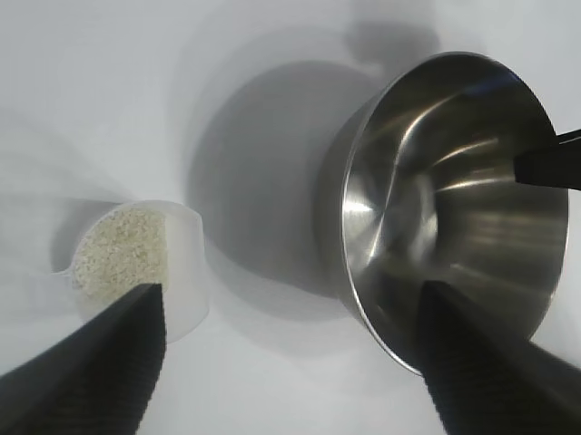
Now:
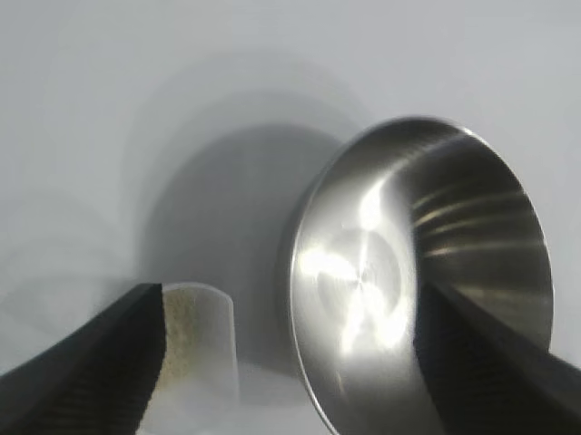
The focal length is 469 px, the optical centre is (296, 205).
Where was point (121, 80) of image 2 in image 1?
out of view
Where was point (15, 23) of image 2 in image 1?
out of view
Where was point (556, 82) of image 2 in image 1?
out of view
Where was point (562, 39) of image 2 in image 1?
out of view
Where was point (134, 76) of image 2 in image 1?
out of view
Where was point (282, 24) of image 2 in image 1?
out of view
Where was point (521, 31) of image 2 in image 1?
out of view
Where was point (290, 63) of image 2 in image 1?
out of view
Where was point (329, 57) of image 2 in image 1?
out of view
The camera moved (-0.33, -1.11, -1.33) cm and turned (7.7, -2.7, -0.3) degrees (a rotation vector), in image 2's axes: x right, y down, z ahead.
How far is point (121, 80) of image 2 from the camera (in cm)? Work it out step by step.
Match in image 1: out of view, so can't triangulate
Estimated depth: about 31.8 cm
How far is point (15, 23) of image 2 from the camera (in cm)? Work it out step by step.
Match in image 1: out of view, so can't triangulate
Estimated depth: about 29.0 cm
